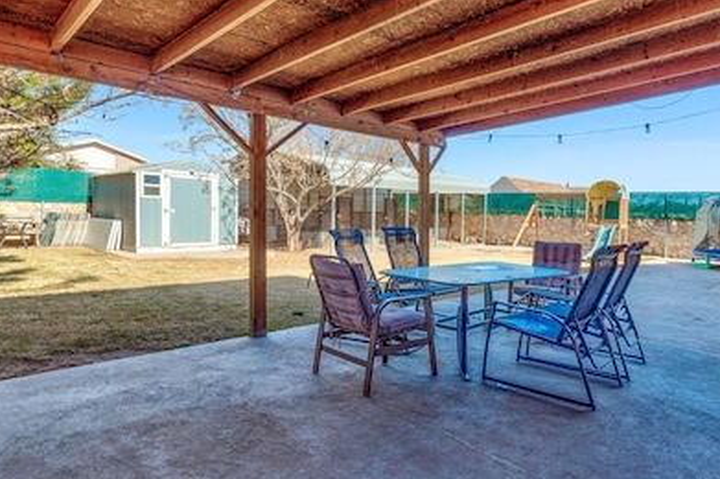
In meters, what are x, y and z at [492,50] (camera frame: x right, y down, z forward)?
(1.13, -1.59, 4.10)

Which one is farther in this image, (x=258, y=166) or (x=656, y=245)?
(x=656, y=245)

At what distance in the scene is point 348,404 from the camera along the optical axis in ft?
11.1

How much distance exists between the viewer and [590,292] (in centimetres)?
332

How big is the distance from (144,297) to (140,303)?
16.0 inches

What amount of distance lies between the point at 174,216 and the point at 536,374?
1144 cm

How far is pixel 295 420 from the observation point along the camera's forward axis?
318 cm

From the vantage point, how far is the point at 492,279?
400 cm

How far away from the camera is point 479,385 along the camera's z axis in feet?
12.0

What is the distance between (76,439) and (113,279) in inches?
259

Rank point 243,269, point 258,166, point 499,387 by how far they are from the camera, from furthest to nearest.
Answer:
point 243,269 → point 258,166 → point 499,387

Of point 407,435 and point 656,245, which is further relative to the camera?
point 656,245

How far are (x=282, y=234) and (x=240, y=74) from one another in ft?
34.8

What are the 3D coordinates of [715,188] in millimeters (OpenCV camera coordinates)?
(9362, -1314, 12317)

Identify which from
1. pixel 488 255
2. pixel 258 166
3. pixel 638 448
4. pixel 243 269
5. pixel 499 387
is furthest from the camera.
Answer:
pixel 488 255

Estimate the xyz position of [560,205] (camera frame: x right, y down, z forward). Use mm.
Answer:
(5844, -989, 14164)

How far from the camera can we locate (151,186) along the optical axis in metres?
13.1

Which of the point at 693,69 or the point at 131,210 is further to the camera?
the point at 131,210

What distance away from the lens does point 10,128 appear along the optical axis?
5.49m

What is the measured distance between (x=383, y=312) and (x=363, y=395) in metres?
0.67

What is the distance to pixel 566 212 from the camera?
46.3ft

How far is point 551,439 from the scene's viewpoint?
9.07 ft

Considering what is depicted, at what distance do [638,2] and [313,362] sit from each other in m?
3.50
